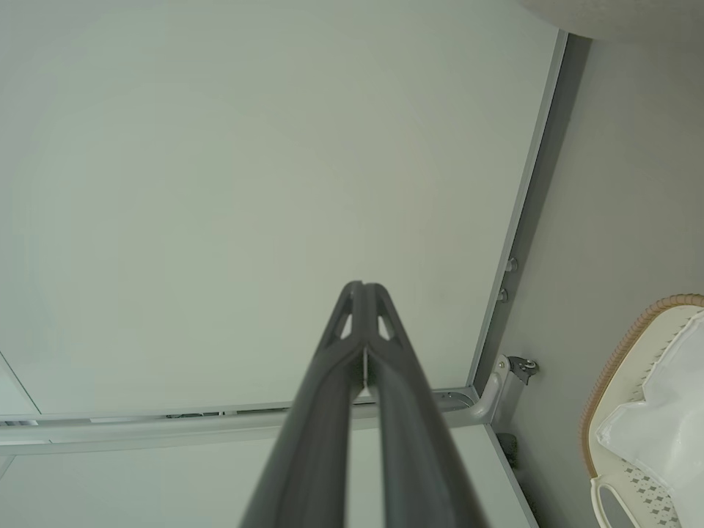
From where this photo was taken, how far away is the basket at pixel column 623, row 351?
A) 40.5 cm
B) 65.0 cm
A)
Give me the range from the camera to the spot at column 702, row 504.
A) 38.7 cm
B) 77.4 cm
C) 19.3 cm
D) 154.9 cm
A)
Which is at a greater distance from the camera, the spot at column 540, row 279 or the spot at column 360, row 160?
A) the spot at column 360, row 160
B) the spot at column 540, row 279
B)
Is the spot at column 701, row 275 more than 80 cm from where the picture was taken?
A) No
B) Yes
A)
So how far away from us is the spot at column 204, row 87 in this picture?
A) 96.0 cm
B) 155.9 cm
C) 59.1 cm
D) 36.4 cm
C)
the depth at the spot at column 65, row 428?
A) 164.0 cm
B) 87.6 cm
B)
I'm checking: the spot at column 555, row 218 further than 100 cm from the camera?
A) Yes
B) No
B)
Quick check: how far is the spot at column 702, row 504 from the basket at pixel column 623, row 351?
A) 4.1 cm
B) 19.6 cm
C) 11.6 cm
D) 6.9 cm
B)
